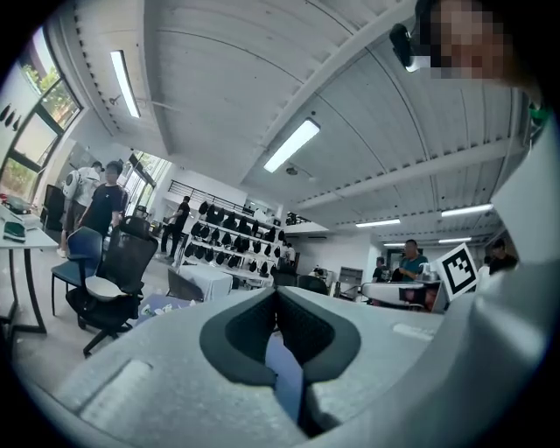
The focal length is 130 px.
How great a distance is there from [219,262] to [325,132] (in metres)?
2.86

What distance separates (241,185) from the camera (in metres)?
3.44

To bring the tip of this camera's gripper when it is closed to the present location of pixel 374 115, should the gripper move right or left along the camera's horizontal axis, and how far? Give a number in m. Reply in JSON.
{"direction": "right", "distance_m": 1.156}

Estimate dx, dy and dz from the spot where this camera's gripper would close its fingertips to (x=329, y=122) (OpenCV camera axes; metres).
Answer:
(0.667, -1.359, 1.308)

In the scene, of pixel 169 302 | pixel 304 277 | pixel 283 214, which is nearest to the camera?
pixel 169 302

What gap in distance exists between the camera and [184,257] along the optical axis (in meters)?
2.10

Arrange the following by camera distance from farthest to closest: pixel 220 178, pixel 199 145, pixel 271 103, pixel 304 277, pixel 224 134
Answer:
pixel 220 178 → pixel 199 145 → pixel 224 134 → pixel 271 103 → pixel 304 277

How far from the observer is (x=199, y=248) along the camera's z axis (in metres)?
2.27

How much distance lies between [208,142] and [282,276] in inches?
115.69

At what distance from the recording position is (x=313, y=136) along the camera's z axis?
68.01 inches

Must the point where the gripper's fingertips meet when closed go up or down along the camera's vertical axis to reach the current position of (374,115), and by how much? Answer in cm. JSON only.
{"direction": "up", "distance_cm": 133.1}

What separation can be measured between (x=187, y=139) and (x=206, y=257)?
96.93 inches

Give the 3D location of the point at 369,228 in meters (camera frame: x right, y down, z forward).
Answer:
(3.678, 0.278, 4.660)

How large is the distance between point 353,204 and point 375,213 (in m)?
0.91

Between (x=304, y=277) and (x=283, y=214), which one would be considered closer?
(x=304, y=277)

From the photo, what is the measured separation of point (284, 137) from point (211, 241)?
2315 millimetres

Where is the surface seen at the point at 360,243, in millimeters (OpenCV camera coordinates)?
(3485, 916, 4964)

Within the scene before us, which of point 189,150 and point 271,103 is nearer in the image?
point 271,103

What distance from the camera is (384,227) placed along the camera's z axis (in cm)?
417.8

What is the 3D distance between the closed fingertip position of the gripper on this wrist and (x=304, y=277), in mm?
927

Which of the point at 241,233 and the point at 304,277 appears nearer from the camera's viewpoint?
the point at 304,277

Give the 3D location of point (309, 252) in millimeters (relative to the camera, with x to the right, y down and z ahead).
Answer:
(1551, 1504, 6291)

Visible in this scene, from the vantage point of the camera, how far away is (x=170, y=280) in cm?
128.9

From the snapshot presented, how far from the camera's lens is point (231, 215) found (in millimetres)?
2663

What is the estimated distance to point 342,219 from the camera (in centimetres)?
441.6

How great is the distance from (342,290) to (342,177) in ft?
14.74

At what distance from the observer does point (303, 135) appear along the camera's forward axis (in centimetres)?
135.6
